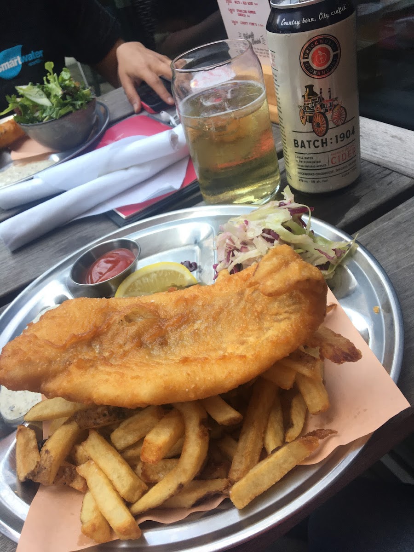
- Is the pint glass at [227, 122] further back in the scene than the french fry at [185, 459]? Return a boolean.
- true
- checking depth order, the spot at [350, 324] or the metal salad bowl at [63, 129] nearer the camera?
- the spot at [350, 324]
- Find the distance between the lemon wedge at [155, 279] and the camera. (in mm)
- 523 millimeters
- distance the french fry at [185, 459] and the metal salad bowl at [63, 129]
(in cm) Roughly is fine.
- 48 centimeters
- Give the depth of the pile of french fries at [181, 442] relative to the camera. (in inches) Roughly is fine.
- 16 inches
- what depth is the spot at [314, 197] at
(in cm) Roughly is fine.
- 56 centimeters
